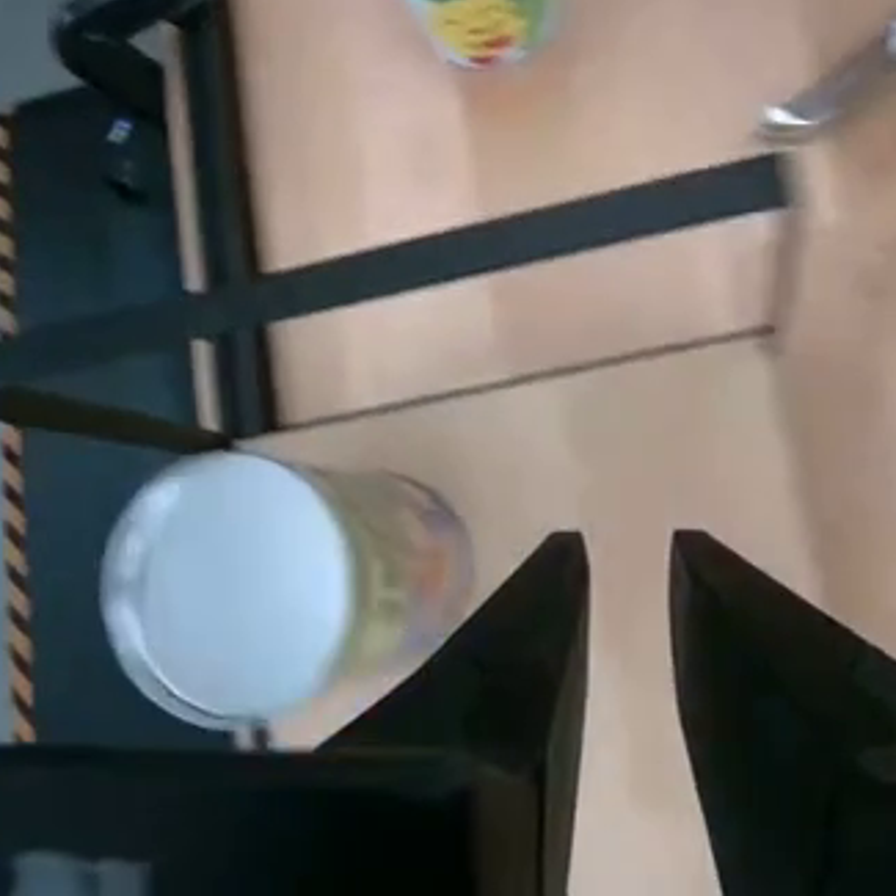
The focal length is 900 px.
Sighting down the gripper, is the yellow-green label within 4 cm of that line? no
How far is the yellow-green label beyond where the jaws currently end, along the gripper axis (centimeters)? 11.2 cm
